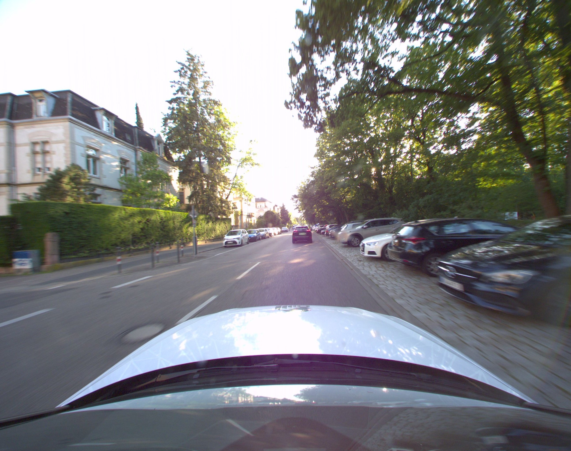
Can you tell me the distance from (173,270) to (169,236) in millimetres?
11203

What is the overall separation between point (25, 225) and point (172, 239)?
9.05 meters

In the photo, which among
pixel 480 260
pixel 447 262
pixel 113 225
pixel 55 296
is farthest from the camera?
pixel 113 225

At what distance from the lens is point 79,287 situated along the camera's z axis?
22.5 feet

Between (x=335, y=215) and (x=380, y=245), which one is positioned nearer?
(x=380, y=245)

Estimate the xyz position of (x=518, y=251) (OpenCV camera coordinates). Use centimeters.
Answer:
(360, 42, 335)

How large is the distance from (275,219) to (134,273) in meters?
54.9

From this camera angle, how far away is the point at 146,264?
10925mm

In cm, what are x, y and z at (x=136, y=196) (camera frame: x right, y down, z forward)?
(-1604, -289, 2232)

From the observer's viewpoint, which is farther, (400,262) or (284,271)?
(284,271)

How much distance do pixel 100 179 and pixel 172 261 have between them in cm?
1371

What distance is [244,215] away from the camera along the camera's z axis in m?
61.1

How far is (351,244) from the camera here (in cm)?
1330

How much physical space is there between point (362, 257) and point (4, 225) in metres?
15.9

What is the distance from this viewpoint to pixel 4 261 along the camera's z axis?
31.3 feet

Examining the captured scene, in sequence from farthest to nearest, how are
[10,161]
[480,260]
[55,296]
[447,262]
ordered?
[10,161]
[55,296]
[447,262]
[480,260]

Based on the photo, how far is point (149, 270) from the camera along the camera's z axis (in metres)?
9.10

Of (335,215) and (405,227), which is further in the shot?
(335,215)

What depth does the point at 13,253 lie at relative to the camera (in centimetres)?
958

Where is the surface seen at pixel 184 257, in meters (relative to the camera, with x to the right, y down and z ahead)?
(-6.23, 1.95, 12.71)

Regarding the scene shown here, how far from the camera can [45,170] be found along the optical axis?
16.7 m

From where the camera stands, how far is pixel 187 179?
2509 cm

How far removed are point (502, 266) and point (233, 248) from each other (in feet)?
54.0
